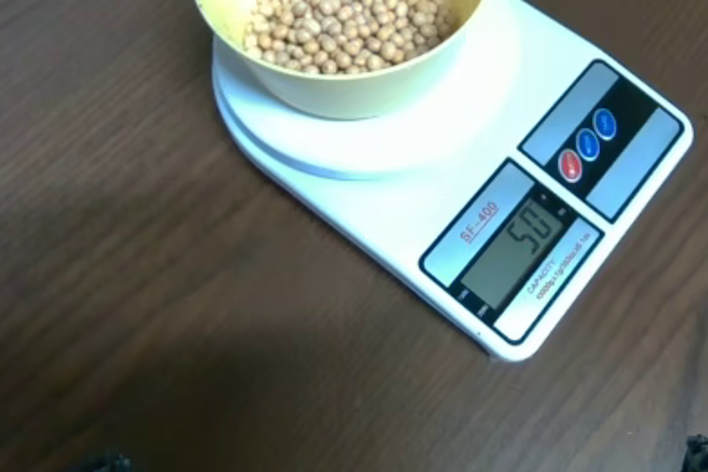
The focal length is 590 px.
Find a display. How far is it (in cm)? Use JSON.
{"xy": [535, 228], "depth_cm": 25.7}
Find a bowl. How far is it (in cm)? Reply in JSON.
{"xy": [333, 103], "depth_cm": 23.0}
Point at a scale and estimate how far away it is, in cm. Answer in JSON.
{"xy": [486, 187], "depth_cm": 26.0}
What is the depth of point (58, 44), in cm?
31.1
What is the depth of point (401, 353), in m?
0.26
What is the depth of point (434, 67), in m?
0.22
